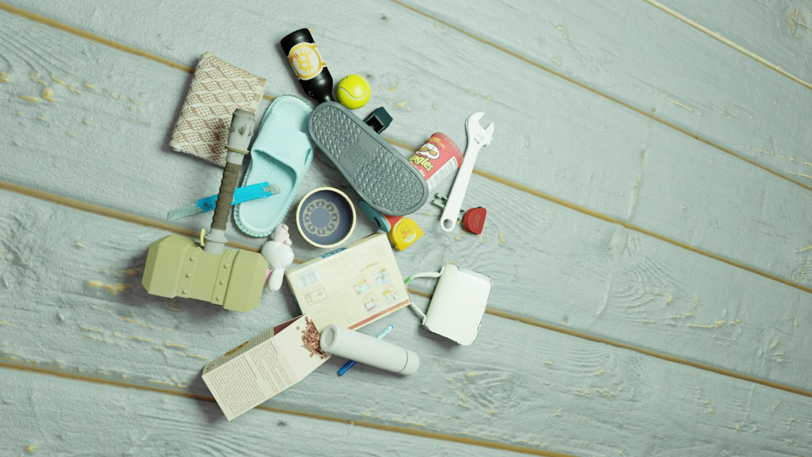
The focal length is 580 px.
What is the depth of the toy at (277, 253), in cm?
107.2
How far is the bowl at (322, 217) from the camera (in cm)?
110.4
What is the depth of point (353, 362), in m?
1.159
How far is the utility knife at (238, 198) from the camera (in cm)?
103.5
